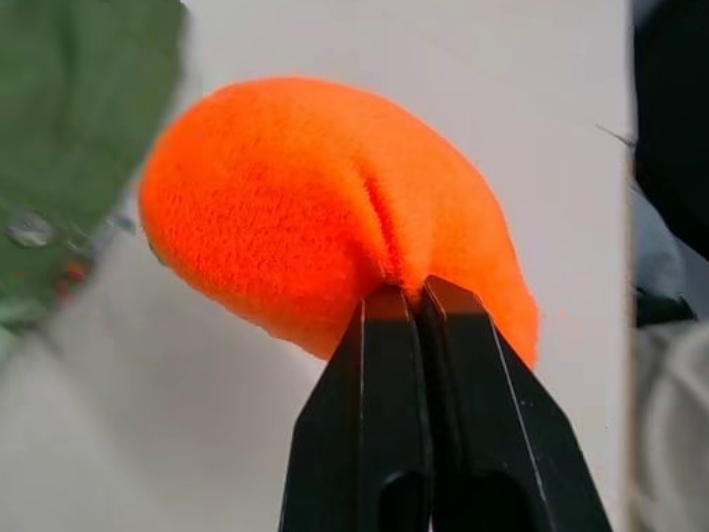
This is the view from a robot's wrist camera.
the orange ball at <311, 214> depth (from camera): 0.097 m
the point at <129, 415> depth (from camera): 0.174 m
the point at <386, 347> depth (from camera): 0.073 m
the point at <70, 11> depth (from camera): 0.233 m
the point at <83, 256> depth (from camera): 0.193 m
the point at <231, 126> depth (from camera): 0.102 m
